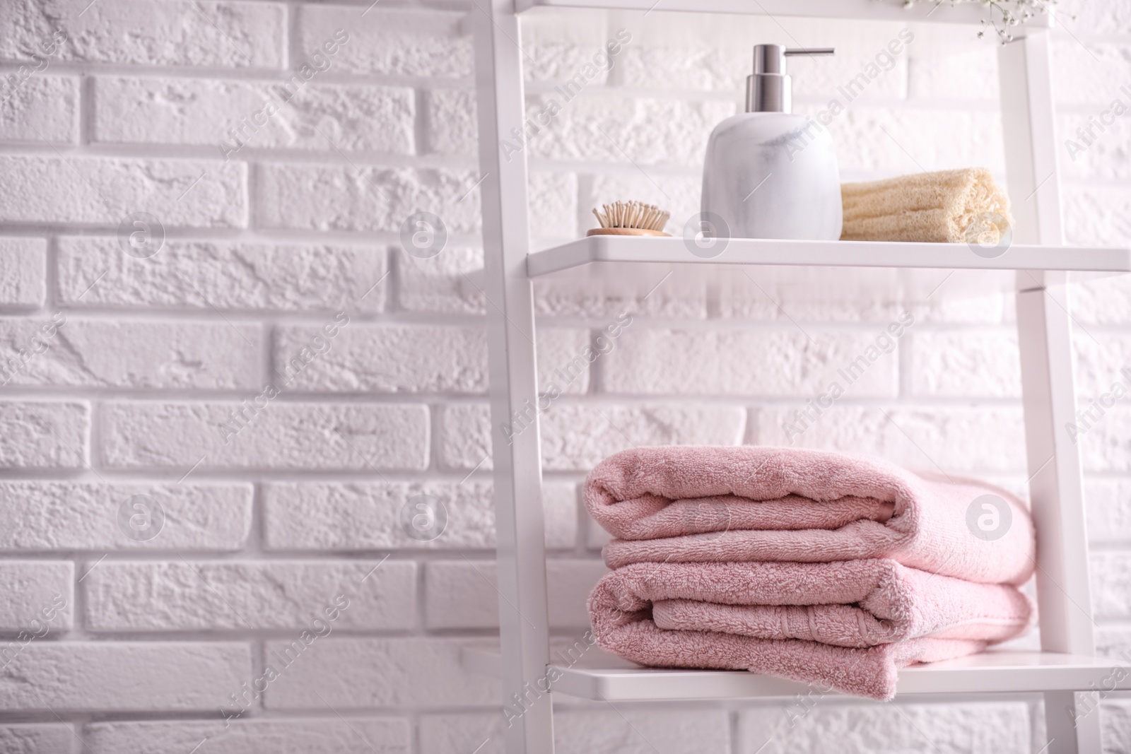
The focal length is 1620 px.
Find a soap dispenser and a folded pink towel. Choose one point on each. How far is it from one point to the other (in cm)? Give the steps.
Soap dispenser: pixel (772, 162), depth ≈ 133.3 cm
Folded pink towel: pixel (799, 514), depth ≈ 128.9 cm
Offset in the image plane ≈ 28.6 cm
Depth offset = 133.3 - 128.9 = 4.4 cm
Straight-line distance = √(offset in the image plane² + depth offset²) = √(28.6² + 4.4²) = 28.9 cm
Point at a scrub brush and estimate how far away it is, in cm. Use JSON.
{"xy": [630, 220], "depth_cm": 135.3}
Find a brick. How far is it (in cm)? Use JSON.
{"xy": [222, 275], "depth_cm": 147.5}
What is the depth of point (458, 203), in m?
1.51
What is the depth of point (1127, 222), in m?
1.63
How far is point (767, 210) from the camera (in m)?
1.33
